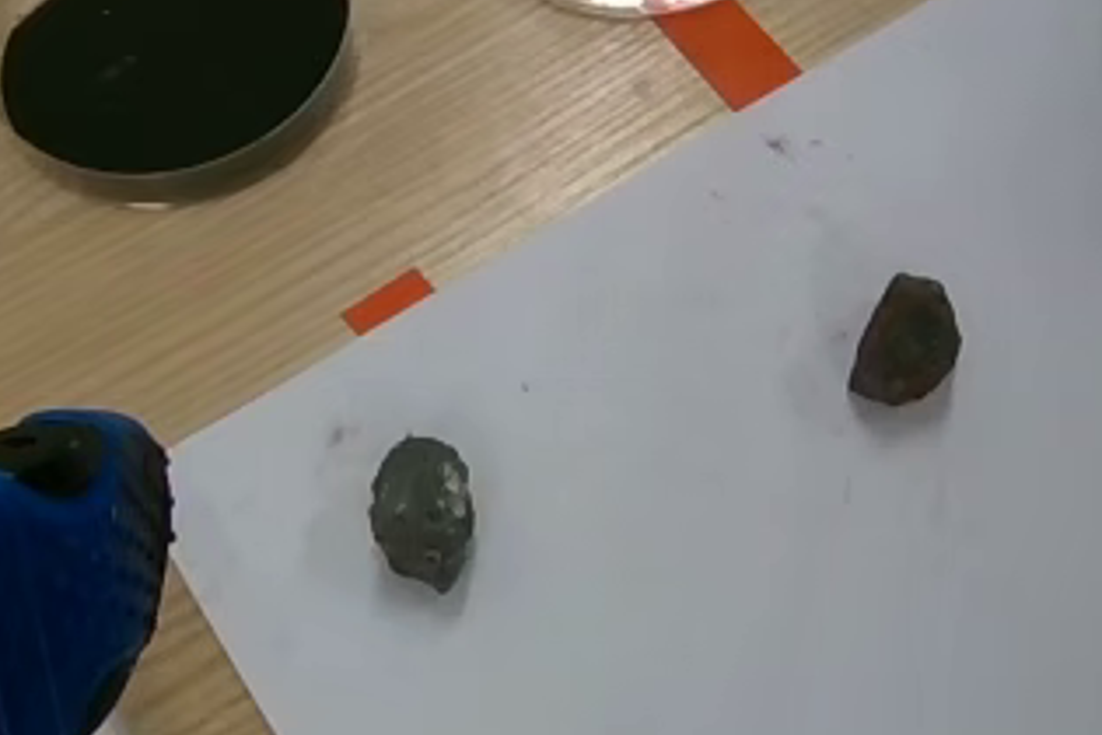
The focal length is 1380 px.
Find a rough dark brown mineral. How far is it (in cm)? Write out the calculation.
Position in the image: (911, 341)
Opposite edges: (891, 403), (932, 280)
Apparent span = √((932 - 891)² + (403 - 280)²) = 130 px
Physical span ≈ 2.6 cm
Depth = focal length · physical span / apparent span = 1380 · 2.6 / 130 = 27.6 cm
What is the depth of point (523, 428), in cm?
28.5
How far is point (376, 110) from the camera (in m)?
0.318
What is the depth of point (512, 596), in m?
0.271
